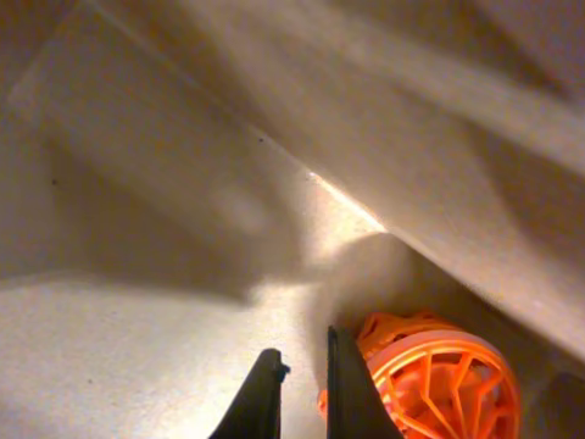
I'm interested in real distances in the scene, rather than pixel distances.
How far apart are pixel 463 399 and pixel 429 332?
0.075ft

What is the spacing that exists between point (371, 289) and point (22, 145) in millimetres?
103

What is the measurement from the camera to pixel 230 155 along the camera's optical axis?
0.107m

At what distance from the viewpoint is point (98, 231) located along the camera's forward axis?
104mm

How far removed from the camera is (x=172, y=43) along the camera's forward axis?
9.7 cm

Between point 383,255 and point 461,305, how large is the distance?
0.107 feet

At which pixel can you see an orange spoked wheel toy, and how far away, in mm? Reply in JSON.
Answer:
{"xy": [440, 384], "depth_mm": 108}

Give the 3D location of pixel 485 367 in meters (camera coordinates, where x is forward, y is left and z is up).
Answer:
(0.111, -0.054, -0.041)

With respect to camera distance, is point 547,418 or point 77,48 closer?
point 77,48

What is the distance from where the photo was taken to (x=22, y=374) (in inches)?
4.16

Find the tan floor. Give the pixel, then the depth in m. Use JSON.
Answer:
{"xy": [79, 281], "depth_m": 0.105}

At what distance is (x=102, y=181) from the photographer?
102mm

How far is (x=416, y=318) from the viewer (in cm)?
11.7

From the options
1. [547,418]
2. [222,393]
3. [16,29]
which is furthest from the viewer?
[547,418]

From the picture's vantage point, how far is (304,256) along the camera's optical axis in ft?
0.378

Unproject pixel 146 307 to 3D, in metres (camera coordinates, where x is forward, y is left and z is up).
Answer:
(0.109, 0.041, -0.025)

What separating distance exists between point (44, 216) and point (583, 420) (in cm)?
18.7

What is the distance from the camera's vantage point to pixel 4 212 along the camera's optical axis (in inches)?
3.91

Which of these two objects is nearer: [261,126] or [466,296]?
[261,126]
